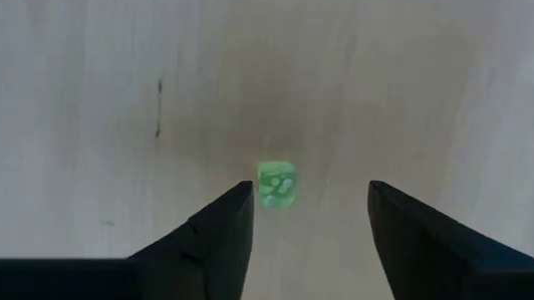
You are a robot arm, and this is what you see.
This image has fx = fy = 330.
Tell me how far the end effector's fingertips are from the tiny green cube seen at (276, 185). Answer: 20 millimeters
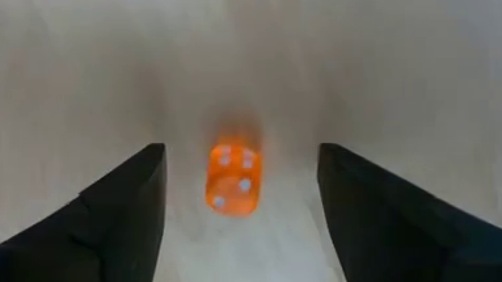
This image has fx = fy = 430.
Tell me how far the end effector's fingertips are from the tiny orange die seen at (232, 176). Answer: 6 millimeters
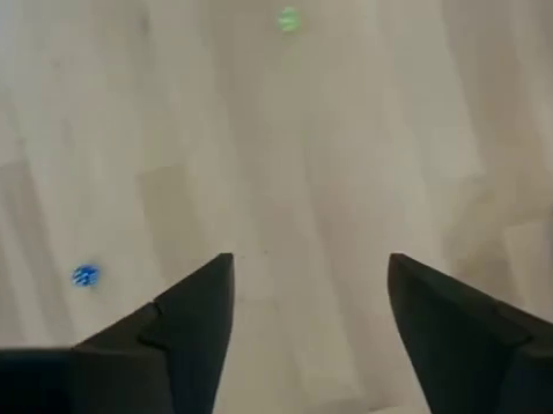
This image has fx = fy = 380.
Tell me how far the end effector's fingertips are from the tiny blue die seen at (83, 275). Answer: 298 millimeters
